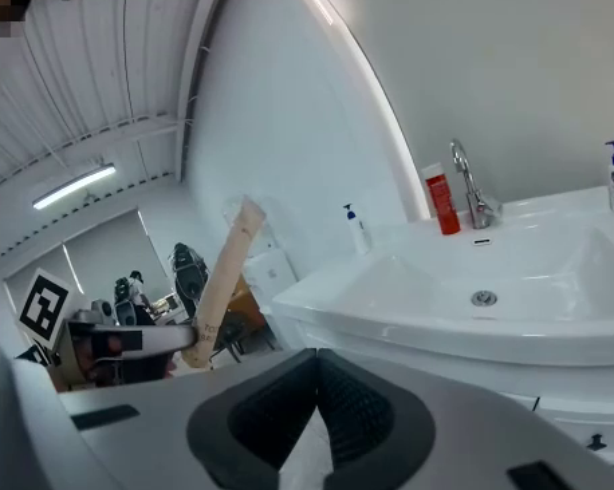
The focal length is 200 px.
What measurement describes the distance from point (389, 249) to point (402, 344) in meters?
0.432

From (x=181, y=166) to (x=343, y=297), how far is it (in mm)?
3687

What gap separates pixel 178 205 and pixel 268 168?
300.8 cm

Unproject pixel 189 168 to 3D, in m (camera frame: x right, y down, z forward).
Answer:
(-1.826, -1.185, 2.832)

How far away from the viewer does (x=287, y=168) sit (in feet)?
3.697

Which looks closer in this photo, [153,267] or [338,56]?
[338,56]

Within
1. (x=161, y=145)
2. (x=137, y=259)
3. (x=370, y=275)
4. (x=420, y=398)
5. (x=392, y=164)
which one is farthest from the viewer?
(x=137, y=259)

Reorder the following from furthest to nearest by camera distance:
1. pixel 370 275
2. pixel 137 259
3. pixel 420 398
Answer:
pixel 137 259, pixel 370 275, pixel 420 398

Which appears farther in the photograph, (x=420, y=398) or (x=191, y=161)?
(x=191, y=161)

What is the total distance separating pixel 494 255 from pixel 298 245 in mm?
1075

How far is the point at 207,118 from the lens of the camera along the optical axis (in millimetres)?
1750

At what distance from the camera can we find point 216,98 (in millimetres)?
1458

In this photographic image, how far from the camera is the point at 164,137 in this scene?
234.9cm

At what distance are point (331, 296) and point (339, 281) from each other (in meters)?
0.088

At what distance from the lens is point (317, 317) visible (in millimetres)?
475

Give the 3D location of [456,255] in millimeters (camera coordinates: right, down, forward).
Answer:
(439, 30, 510)

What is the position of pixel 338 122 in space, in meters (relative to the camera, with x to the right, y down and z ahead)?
(0.125, -0.513, 0.764)

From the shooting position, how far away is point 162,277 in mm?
3257

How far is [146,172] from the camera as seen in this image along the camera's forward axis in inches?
113.98

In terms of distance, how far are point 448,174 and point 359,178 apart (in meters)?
0.354

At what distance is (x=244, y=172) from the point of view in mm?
1534

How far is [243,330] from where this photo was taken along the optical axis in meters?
1.565

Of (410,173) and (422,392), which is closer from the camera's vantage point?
(422,392)
